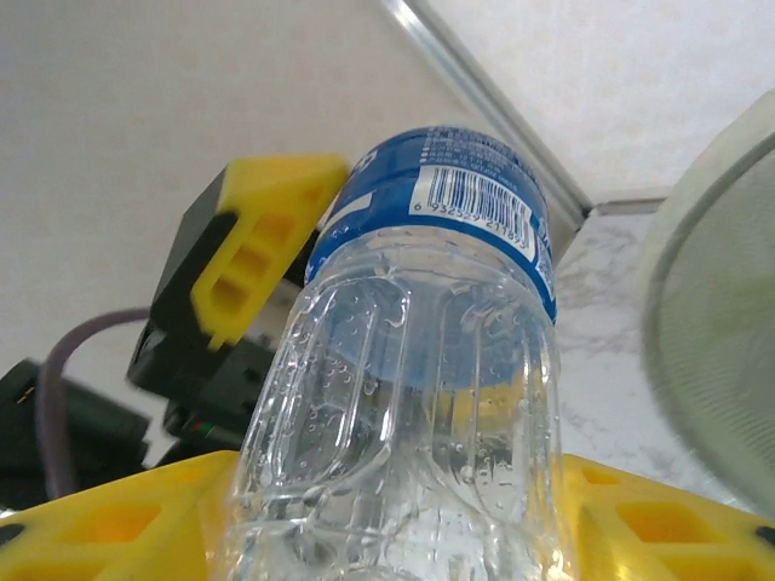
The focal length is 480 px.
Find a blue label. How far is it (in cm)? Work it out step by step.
Location: (451, 178)
Endpoints: (338, 197), (547, 230)
Size in pixels = sqrt((547 - 338)**2 + (230 - 197)**2) = 212 px
Real size ~ 5.1 cm
Distance from the camera = focal length * real size / size in pixels = 480 * 5.1 / 212 = 11.5 cm
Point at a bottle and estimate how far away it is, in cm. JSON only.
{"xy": [400, 459], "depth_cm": 7.0}
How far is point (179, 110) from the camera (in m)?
0.58
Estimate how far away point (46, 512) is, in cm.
6.7
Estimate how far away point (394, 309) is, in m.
0.09
